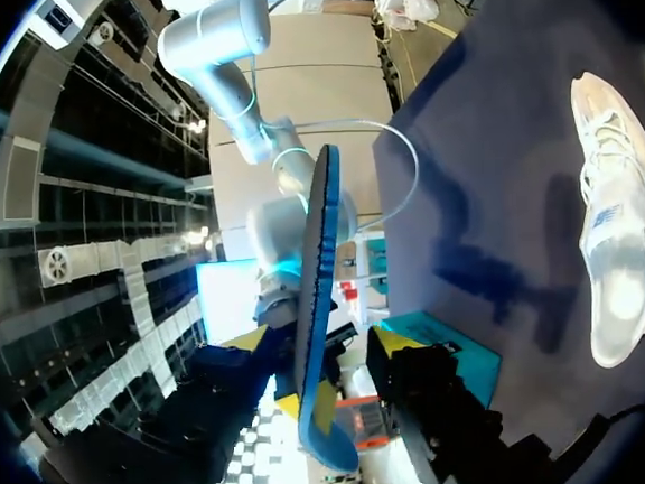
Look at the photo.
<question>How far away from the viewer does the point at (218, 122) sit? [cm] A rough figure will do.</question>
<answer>~190 cm</answer>
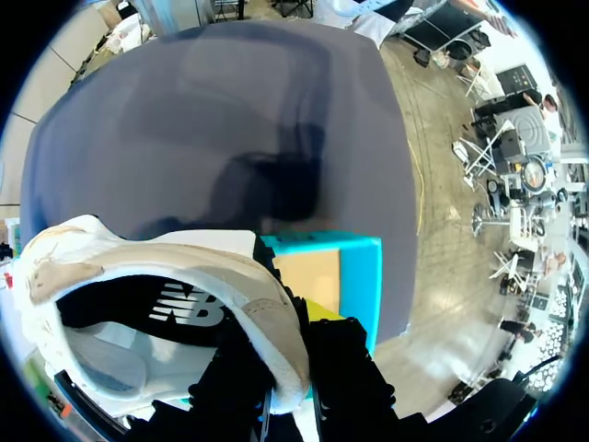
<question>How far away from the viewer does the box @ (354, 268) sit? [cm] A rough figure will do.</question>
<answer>~33 cm</answer>
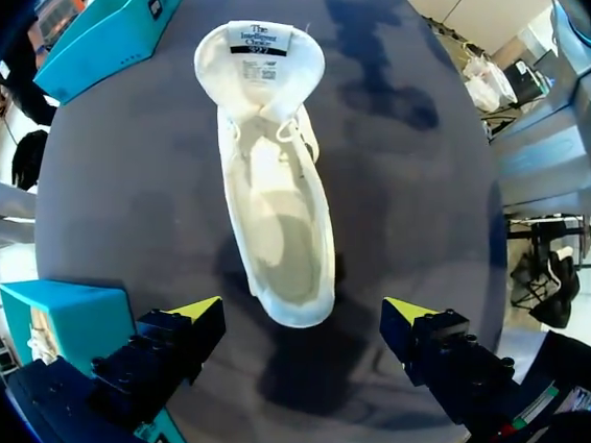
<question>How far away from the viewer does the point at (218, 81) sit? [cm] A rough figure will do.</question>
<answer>~12 cm</answer>
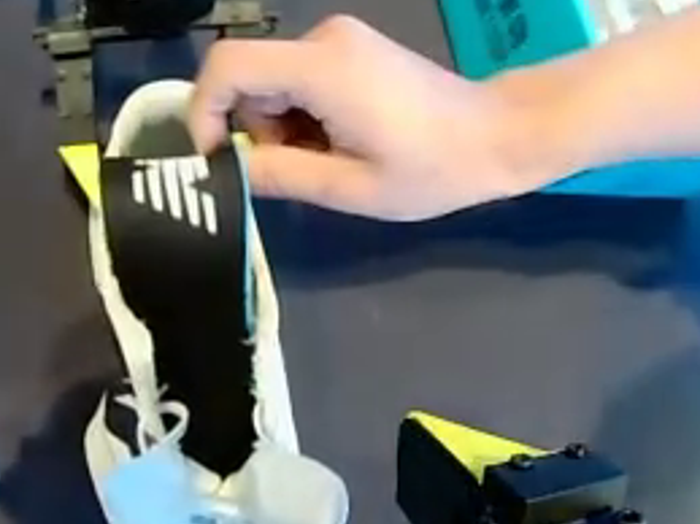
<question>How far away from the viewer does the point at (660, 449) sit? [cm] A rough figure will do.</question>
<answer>~46 cm</answer>
